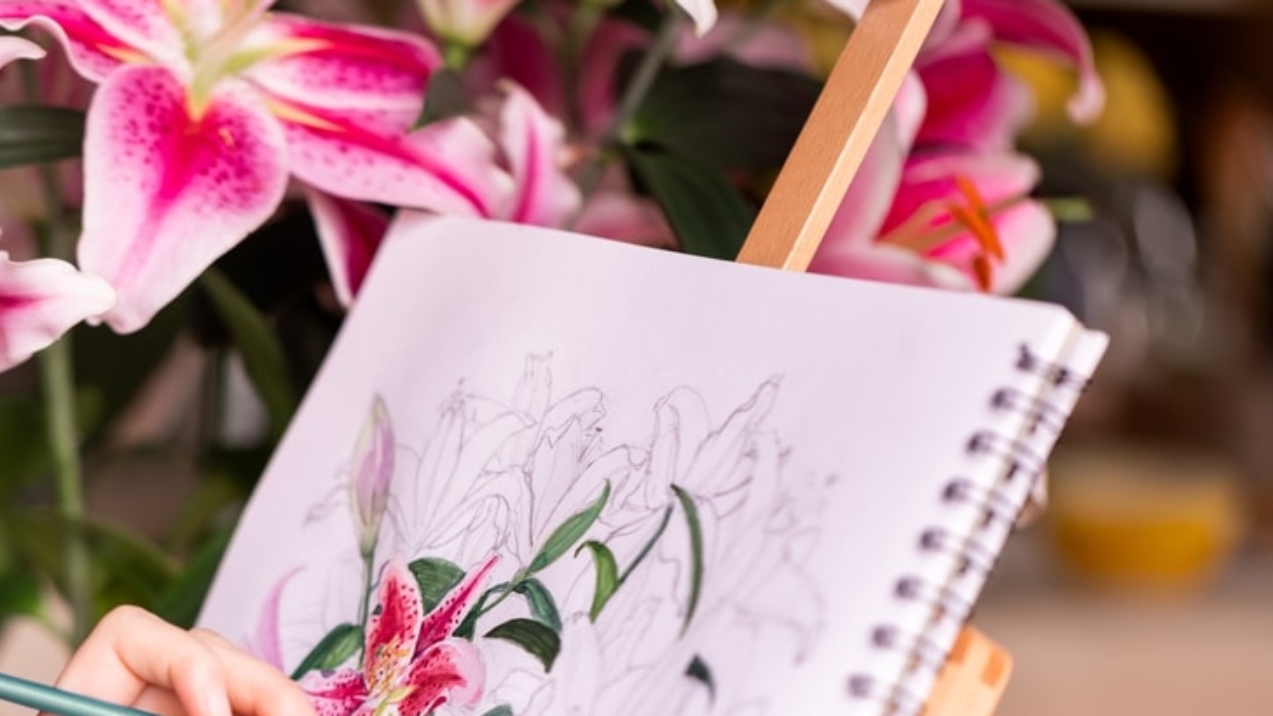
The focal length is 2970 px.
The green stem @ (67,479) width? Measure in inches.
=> 0.3 inches
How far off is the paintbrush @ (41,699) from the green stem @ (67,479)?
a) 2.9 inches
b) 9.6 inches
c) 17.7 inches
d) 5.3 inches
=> b)
